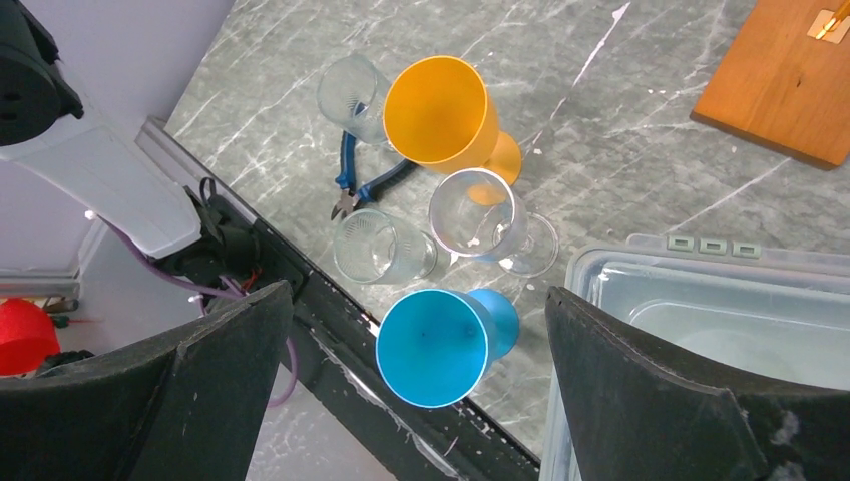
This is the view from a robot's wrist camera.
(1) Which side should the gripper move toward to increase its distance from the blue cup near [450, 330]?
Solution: left
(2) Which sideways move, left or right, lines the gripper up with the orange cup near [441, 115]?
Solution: right
